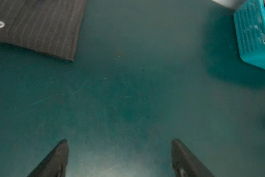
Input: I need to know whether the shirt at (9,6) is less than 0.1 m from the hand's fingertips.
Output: No
